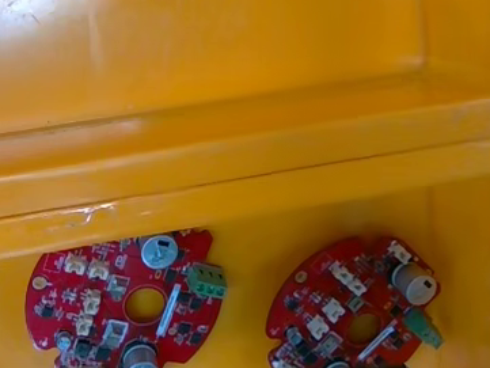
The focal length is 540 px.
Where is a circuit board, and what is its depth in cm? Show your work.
Pixel: (314, 318)
Edges: (269, 354), (430, 272)
Size in pixels = √((430 - 269)² + (354 - 272)²) = 181 px
True size ≈ 8.7 cm
Distance = focal length · true size / size in pixels = 540 · 8.7 / 181 = 26.0 cm
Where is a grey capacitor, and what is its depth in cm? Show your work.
Pixel: (413, 283)
Edges: (403, 294), (425, 272)
Size in pixels = √((425 - 403)² + (294 - 272)²) = 31 px
True size ≈ 1.5 cm
Distance = focal length · true size / size in pixels = 540 · 1.5 / 31 = 26.1 cm
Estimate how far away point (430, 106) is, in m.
0.195
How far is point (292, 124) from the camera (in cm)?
19.5
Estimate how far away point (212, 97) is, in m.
0.248
